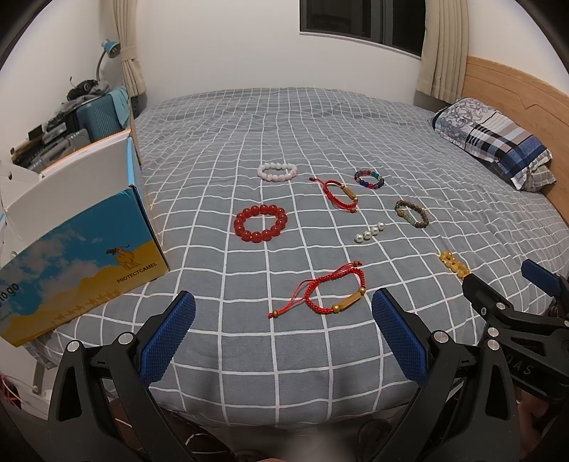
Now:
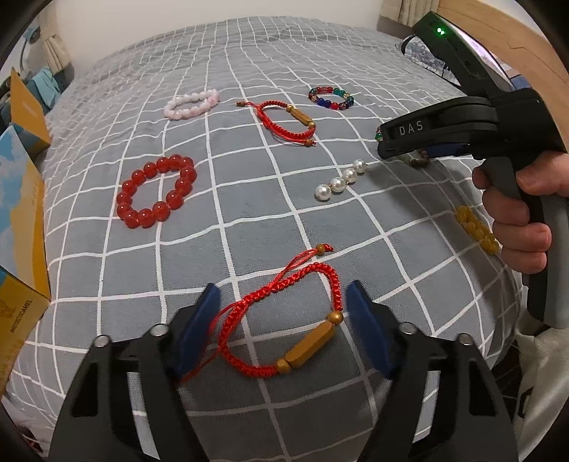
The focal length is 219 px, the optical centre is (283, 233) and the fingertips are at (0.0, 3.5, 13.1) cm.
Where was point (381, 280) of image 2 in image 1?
[386, 278]
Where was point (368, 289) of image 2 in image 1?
[379, 282]
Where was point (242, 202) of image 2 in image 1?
[316, 238]
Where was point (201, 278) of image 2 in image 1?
[293, 268]
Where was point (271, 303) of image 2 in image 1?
[330, 283]
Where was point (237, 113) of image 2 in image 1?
[310, 186]
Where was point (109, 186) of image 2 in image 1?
[225, 213]
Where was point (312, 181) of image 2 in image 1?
[353, 232]
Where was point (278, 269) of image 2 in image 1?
[334, 269]
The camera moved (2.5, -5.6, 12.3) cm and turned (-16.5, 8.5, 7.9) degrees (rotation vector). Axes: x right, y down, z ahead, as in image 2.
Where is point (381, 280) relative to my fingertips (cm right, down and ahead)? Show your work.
In image 1: (386, 278)
Lens distortion: small
Without the rotation = (386, 278) rotated by (16.5, -8.5, -7.9) degrees = (349, 202)
Disparity in y = 202 − 280 = -78 px
Pixels from centre = 202 − 233 = -31 px
Depth = (focal length × move down − pixels from centre × move ahead) ÷ disparity = (219 × (-5.6) − (-31) × 12.3) ÷ (-78) = (-1226.4 − (-381.3)) ÷ (-78) = -845.1 ÷ (-78) = 10.8 cm
Right of the camera ≈ 5.4 cm
Down from the camera ≈ 2.6 cm
Offset = (right, down, depth) − fingertips = (5.4, 2.6, 10.8) − (0.0, 3.5, 13.1) = (5.4, -0.9, -2.3) cm
Between the fingers? no
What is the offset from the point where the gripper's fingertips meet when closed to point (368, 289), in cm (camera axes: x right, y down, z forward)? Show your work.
In image 1: (379, 282)
Lens distortion: small
Without the rotation = (379, 282) rotated by (16.5, -8.5, -7.9) degrees = (342, 207)
Disparity in y = 207 − 289 = -82 px
Pixels from centre = 207 − 233 = -26 px
Depth = (focal length × move down − pixels from centre × move ahead) ÷ disparity = (219 × (-5.6) − (-26) × 12.3) ÷ (-82) = (-1226.4 − (-319.8)) ÷ (-82) = -906.6 ÷ (-82) = 11.1 cm
Right of the camera ≈ 4.7 cm
Down from the camera ≈ 3.1 cm
Offset = (right, down, depth) − fingertips = (4.7, 3.1, 11.1) − (0.0, 3.5, 13.1) = (4.7, -0.4, -2.0) cm
Between the fingers? maybe
